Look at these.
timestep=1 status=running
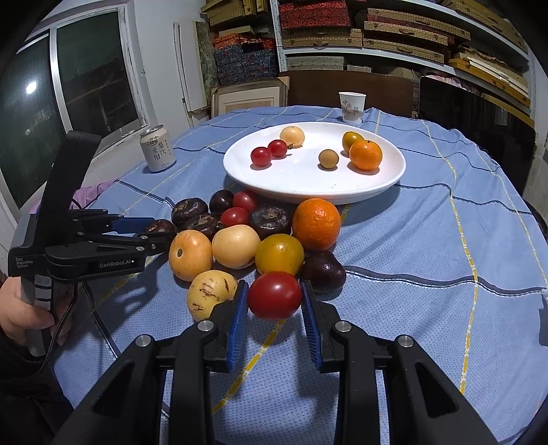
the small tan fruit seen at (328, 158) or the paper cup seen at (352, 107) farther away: the paper cup
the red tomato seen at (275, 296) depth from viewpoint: 107 millimeters
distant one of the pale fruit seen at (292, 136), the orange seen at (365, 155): the pale fruit
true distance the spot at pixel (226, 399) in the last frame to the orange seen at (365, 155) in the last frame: 295 millimeters
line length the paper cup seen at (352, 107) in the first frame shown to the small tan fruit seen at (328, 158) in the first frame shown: 308 millimeters
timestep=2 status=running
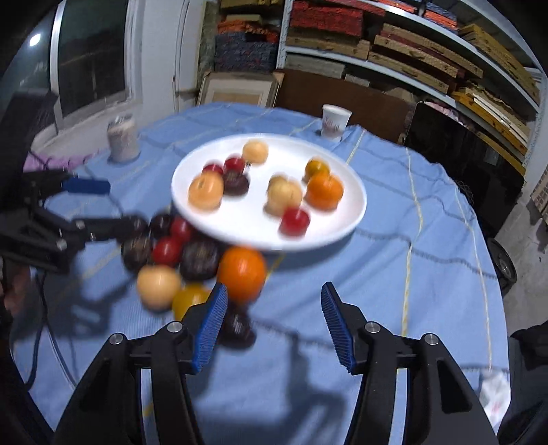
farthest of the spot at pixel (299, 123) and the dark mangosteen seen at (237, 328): the spot at pixel (299, 123)
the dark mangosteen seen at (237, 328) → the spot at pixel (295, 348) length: 52 millimeters
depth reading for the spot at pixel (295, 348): 153 millimeters
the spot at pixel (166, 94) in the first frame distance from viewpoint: 1106 millimeters
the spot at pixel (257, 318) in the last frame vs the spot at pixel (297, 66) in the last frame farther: the spot at pixel (297, 66) in the last frame
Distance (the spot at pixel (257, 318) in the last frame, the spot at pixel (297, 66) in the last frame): 1496 millimeters
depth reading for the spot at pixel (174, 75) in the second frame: 1073 millimeters
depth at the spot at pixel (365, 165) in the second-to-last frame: 253 millimeters
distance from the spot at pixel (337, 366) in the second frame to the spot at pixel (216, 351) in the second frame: 99 millimeters
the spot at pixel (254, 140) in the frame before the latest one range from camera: 339 millimeters
